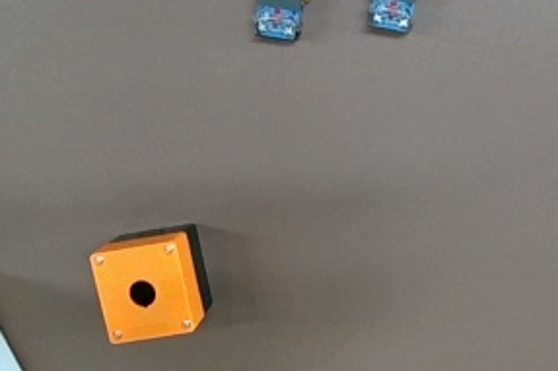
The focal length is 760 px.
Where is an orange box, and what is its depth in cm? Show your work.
Pixel: (152, 288)
Endpoints: (99, 295), (206, 274)
Span in the image = √((206 − 99)² + (295 − 274)²) = 109 px
Real span ≈ 8.6 cm
Distance from the camera = focal length × real span / span in the image = 760 × 8.6 / 109 = 60.0 cm
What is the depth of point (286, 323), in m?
0.67
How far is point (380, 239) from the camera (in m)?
0.66
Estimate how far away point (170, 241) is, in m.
0.60
